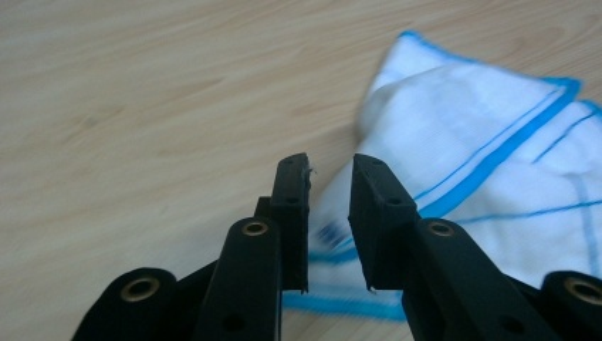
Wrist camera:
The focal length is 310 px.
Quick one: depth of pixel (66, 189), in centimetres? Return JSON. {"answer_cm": 18}
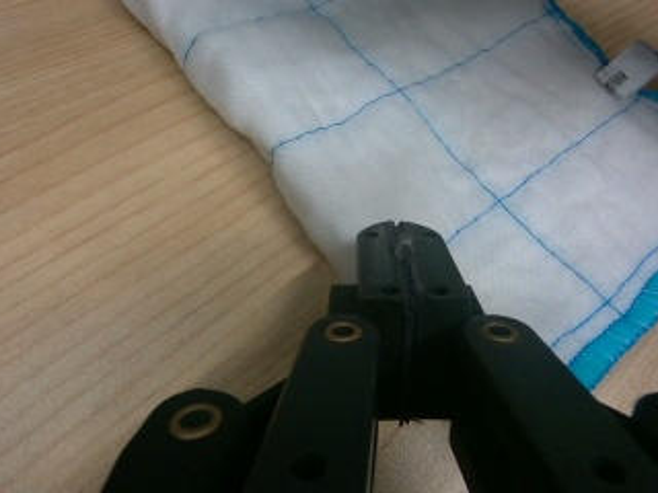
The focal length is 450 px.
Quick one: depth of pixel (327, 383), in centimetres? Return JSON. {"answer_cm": 6}
